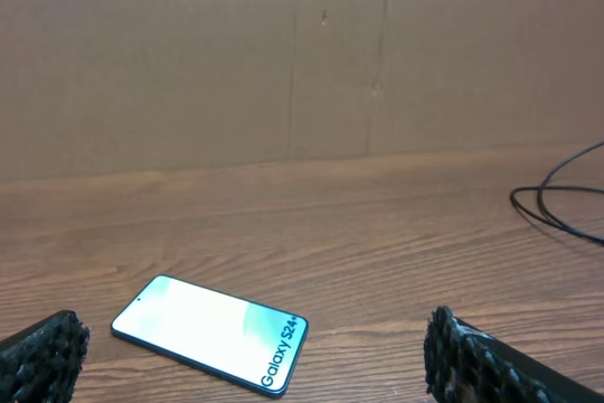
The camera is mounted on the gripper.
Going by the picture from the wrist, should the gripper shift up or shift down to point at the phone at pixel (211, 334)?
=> Down, in the image.
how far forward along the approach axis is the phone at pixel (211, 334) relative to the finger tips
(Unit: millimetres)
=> Looks like 149 mm.
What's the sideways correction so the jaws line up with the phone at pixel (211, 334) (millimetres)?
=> Around 39 mm left.
